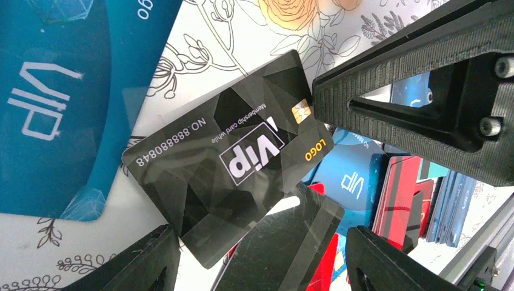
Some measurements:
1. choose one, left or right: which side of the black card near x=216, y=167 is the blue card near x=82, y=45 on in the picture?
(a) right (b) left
(b)
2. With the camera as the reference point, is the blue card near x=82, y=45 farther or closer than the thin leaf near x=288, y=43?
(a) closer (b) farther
(a)
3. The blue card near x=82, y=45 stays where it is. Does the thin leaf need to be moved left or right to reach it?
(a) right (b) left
(b)
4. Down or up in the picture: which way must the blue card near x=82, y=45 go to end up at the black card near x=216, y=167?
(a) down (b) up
(a)
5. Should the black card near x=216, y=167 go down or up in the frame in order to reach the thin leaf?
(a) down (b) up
(b)
